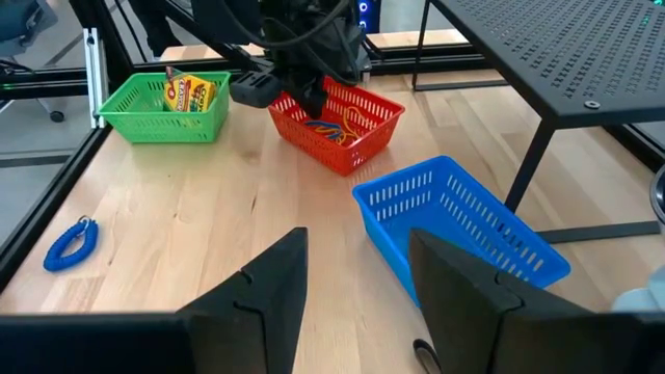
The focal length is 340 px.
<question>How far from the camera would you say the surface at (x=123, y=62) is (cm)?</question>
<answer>54.3 cm</answer>
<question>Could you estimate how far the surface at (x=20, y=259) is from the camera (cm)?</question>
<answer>34.7 cm</answer>
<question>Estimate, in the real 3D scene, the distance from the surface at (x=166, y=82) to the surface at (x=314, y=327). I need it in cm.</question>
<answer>41.3 cm</answer>
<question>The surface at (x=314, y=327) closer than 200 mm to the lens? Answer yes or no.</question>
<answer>No</answer>
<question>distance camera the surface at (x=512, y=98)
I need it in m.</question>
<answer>0.533 m</answer>
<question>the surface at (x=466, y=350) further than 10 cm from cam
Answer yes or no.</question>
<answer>No</answer>
